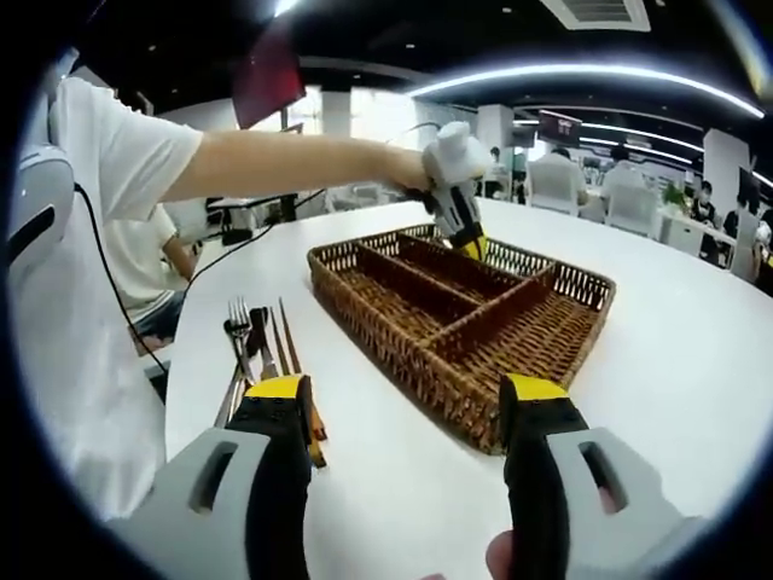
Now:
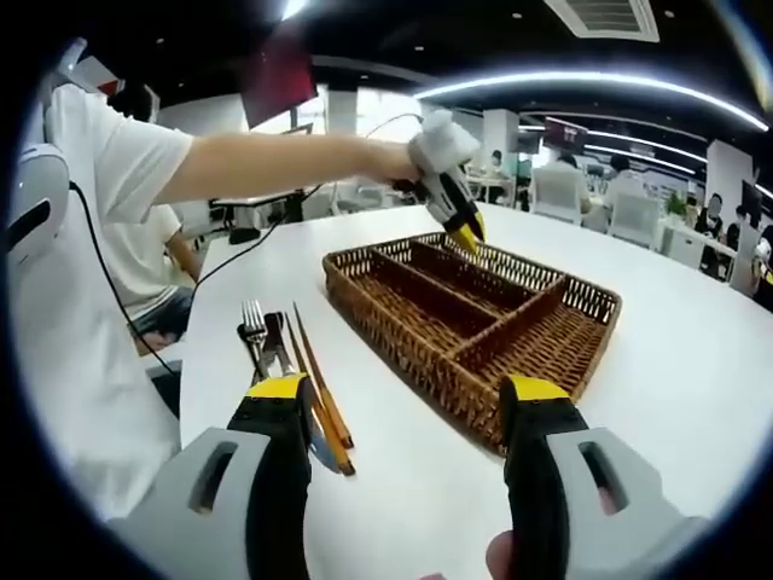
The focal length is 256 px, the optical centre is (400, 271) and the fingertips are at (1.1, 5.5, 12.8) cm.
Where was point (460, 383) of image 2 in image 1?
[435, 372]
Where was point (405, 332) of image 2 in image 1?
[380, 321]
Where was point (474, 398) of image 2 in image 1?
[449, 387]
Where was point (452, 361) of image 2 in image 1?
[425, 349]
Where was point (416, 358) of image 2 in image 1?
[392, 347]
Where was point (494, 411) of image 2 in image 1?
[472, 402]
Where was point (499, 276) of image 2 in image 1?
[488, 265]
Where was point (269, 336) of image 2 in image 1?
[253, 331]
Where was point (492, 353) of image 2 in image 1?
[475, 342]
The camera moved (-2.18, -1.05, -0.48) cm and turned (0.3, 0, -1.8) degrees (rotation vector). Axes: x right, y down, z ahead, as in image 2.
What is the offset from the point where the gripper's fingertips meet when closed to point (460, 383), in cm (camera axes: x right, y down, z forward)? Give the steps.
In image 1: (435, 372)
Lens distortion: too large to triangulate
Depth by eye ≈ 16.5 cm
Right of the camera ≈ 4.3 cm
Down from the camera ≈ 7.9 cm
Offset = (right, down, depth) - fingertips = (4.3, 7.9, 16.5) - (1.1, 5.5, 12.8) = (3.2, 2.4, 3.7) cm
Between the fingers? no
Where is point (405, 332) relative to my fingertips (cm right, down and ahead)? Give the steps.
In image 1: (380, 321)
Lens distortion: small
Corrected for the turn = (380, 321) rotated by (-0.3, 0, 1.8) degrees = (378, 322)
Disparity in x = 378 - 405 = -27 px
Pixels from centre = 378 - 400 = -22 px
Depth = (focal length * move right - pixels from centre * move ahead) / disparity = (256 * (-2.18) - (-22) * (-0.48)) / (-27) = (-558.08 - 10.56) / (-27) = -568.64 / (-27) = 21.1 cm
Right of the camera = (x - centre x) * depth / focal length = (405 - 400) * 21.1 / 256 = 0.4 cm
Down from the camera = (y - centre y) * depth / focal length = (332 - 271) * 21.1 / 256 = 5.0 cm
Offset = (right, down, depth) - fingertips = (0.4, 5.0, 21.1) - (1.1, 5.5, 12.8) = (-0.7, -0.5, 8.3) cm
Between the fingers? no
